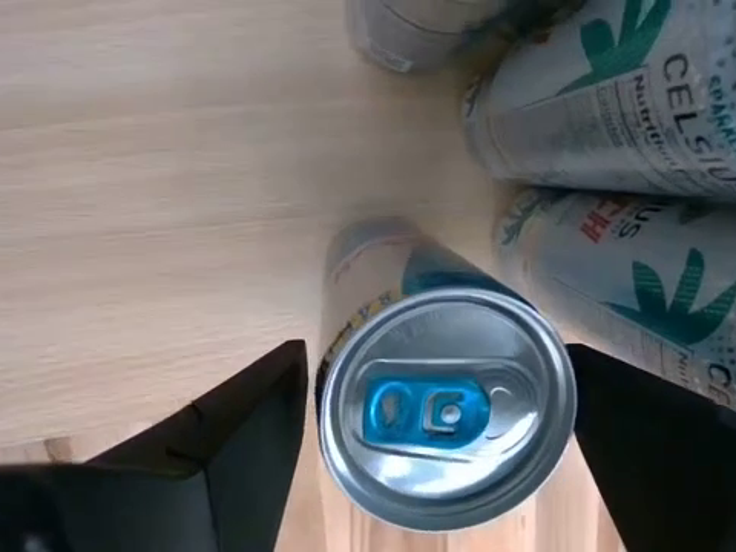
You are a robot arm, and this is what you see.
The vector from the blue pull-tab at (446,413) to the spot at pixel (661,391) has a length of 3.8 centimetres.
Of the spot at pixel (289,91) and the spot at pixel (304,405), the more remote from the camera is the spot at pixel (289,91).
How much farther the spot at pixel (581,459) is than the spot at pixel (508,351) from the camera: 21.6 centimetres.
Along the camera's viewing axis, the blue pull-tab at (446,413) is 9.5 centimetres out.
The spot at pixel (661,391) appears at a camera distance of 7.7 centimetres.
The range from the camera to the spot at pixel (273,526) is 8.5 centimetres.
